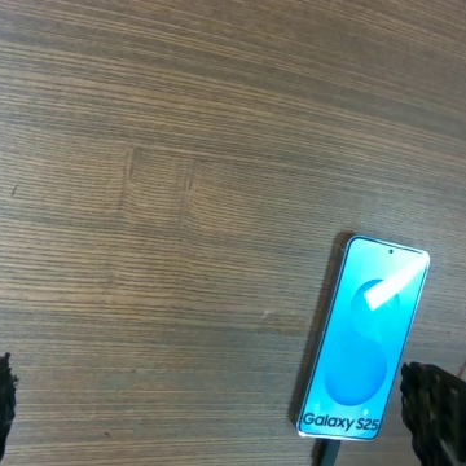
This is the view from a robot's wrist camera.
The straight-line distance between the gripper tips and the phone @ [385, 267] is 232 mm.
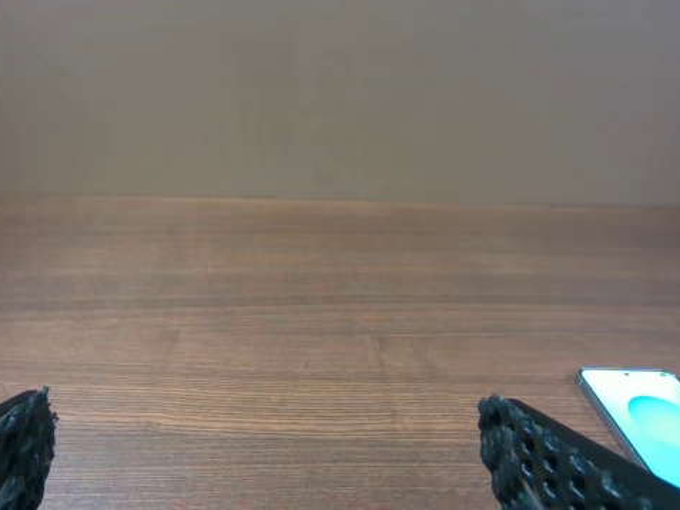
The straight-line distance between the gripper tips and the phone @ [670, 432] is 336 mm.
